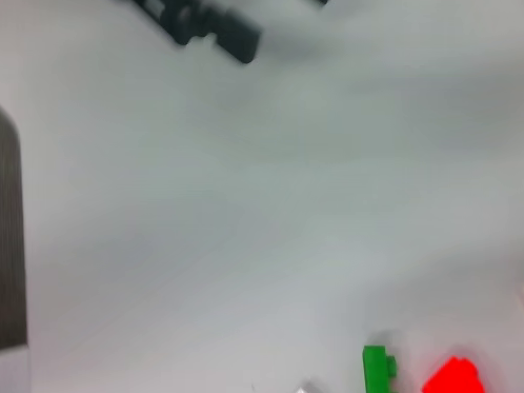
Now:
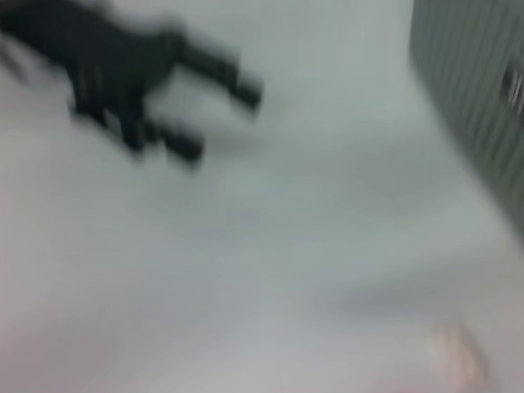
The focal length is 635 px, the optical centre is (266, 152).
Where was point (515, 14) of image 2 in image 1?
out of view
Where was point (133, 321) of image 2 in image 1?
[176, 225]
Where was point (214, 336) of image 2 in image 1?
[264, 250]
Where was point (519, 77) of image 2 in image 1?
out of view
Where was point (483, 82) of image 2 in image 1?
out of view
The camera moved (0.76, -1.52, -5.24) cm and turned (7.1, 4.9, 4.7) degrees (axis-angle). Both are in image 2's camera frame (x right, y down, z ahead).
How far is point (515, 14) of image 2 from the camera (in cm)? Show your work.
In image 1: out of view, so can't triangulate
Depth by eye ≈ 29.8 cm
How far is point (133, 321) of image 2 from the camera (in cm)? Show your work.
In image 1: (176, 225)
Lens distortion: small
With the camera's turn undone = (176, 225) rotated by (-7.1, -4.9, -4.7) degrees = (127, 318)
Parallax in x = 127 - 133 = -6 px, too small to triangulate
Depth by eye ≈ 38.1 cm
